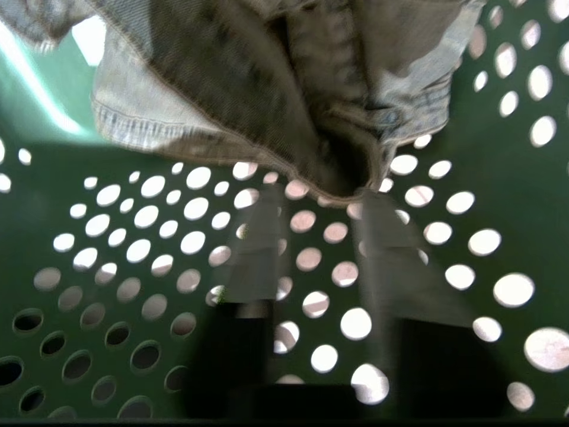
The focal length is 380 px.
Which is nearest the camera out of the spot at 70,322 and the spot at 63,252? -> The spot at 70,322
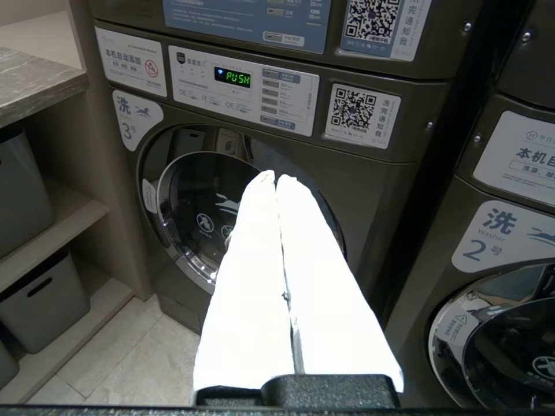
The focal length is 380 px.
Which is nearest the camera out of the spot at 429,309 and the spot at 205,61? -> The spot at 205,61
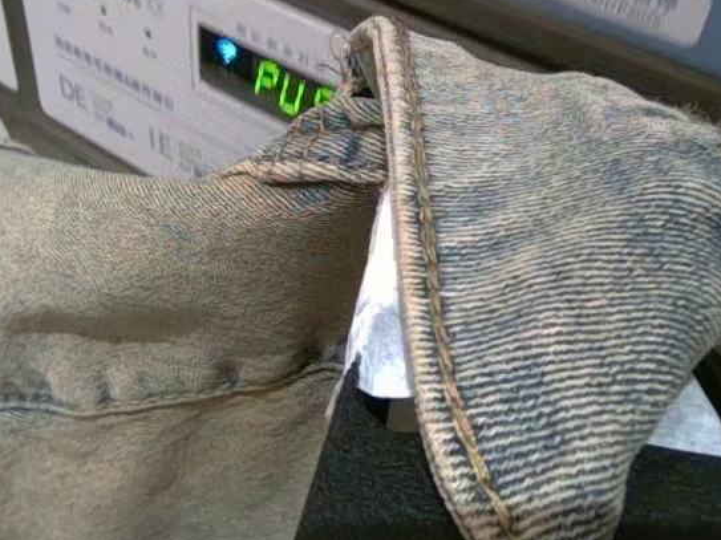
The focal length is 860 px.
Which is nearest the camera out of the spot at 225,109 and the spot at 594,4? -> The spot at 594,4
